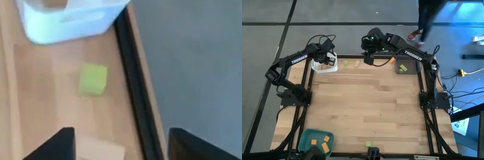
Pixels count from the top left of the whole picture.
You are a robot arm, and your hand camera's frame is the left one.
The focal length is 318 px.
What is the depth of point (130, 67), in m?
0.441
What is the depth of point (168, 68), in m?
1.414
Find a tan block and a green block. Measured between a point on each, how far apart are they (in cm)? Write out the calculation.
Tan block: pixel (101, 152), depth ≈ 38.7 cm
Green block: pixel (93, 78), depth ≈ 40.2 cm
Offset across the image ≈ 9.2 cm
Depth offset = 40.2 − 38.7 = 1.5 cm
Total distance = √(offset across the image² + depth offset²) = √(9.2² + 1.5²) = 9.3 cm
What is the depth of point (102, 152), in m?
0.387
